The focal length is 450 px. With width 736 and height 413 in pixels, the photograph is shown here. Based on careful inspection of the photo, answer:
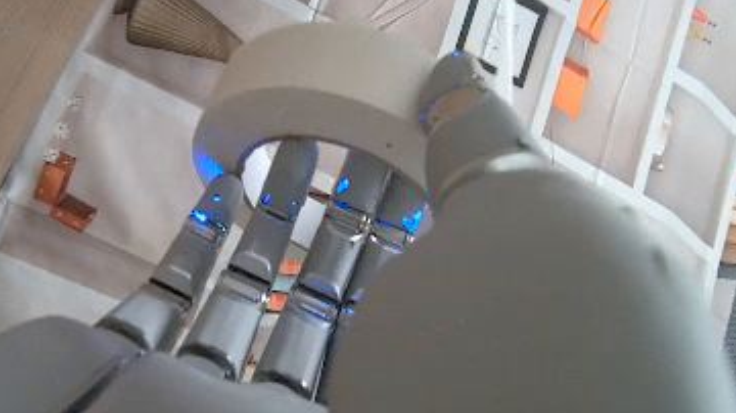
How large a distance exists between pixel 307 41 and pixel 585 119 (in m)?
0.585

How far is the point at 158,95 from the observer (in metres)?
0.446

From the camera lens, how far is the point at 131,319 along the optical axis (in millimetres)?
101

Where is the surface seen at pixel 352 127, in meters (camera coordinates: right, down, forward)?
(-0.005, -0.019, 0.131)

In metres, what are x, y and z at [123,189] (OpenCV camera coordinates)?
(-0.237, -0.016, 0.415)

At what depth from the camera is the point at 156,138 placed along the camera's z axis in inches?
17.18

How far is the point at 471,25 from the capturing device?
602 millimetres

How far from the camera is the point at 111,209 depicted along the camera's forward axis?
40.6cm

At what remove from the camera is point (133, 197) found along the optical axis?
417mm

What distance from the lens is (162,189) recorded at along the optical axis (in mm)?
429

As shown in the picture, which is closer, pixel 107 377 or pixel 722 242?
pixel 107 377

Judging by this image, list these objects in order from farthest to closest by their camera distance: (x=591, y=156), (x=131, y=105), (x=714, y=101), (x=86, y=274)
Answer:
(x=714, y=101), (x=591, y=156), (x=131, y=105), (x=86, y=274)

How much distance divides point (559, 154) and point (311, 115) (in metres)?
0.546

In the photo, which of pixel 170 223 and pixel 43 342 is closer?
pixel 43 342

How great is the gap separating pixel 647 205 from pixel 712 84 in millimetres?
198

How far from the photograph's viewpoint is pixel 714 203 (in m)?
0.703

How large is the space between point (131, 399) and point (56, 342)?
0.018 m

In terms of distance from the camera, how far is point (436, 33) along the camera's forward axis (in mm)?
582

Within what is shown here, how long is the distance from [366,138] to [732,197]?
763 millimetres

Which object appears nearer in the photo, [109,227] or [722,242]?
[109,227]

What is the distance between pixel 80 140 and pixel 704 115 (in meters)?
0.784

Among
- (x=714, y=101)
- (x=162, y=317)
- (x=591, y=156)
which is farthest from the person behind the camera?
(x=714, y=101)

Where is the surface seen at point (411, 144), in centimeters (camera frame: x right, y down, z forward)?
(1.1, -1.5, 12.8)
